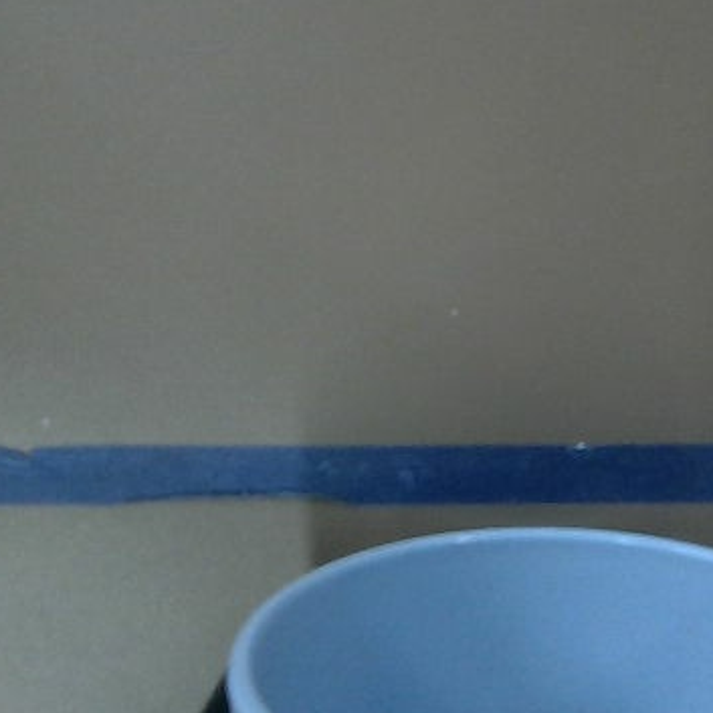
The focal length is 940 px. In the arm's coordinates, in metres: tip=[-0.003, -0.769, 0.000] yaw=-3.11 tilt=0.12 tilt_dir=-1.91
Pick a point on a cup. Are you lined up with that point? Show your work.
Cup: at (481, 673)
Spot straight below the gripper: (566, 672)
Error right in the image ≈ -0.014 m
Error up in the image ≈ 0.005 m
Image right, in the arm's axes = (cos(yaw), sin(yaw)) = (cos(-3.11), sin(-3.11)) = (-1.000, -0.032)
Image up, in the arm's axes = (-sin(yaw), cos(yaw)) = (0.032, -1.000)
Move = error right * image right + error up * image up = -0.014 * (-1.000, -0.032) + 0.005 * (0.032, -1.000) = (0.014, -0.005) m
New position = tip + move = (-0.003, -0.769) + (0.014, -0.005) = (0.011, -0.774) m
Length of the move = sqrt(0.014^2 + (-0.005)^2) = 0.015 m
Lined up (within 0.02 m)? 0.015 < 0.02, so yes
